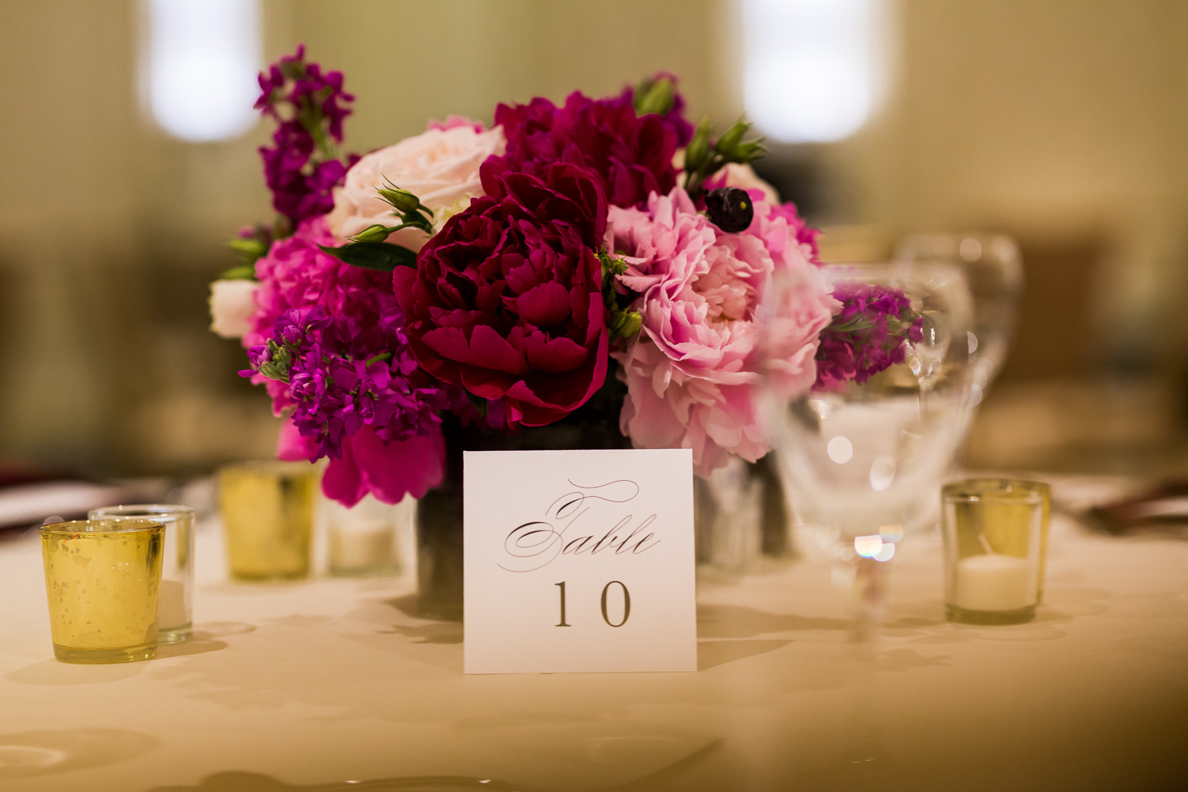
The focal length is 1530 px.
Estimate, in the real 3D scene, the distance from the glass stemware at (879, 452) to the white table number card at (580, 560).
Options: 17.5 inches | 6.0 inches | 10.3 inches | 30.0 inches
6.0 inches
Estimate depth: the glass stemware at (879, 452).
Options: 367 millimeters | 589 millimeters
589 millimeters
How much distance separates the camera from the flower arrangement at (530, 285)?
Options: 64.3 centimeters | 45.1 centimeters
64.3 centimeters
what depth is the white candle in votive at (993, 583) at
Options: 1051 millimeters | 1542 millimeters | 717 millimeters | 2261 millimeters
717 millimeters
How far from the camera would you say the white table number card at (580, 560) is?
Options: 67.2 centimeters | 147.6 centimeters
67.2 centimeters
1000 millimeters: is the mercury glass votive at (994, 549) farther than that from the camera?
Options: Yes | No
No
